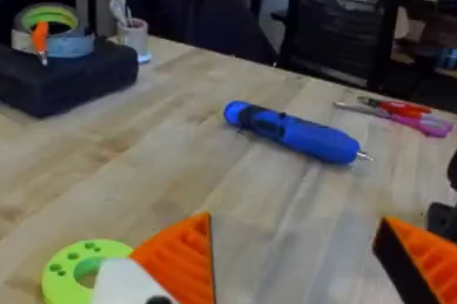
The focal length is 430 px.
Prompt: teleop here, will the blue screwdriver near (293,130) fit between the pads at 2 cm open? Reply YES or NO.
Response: NO

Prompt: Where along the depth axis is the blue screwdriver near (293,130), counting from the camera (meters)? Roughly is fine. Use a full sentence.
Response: The distance from the camera to the blue screwdriver near (293,130) is 0.61 m.

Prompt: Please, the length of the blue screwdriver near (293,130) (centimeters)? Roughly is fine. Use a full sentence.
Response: The estimate for the length of the blue screwdriver near (293,130) is 23 cm.

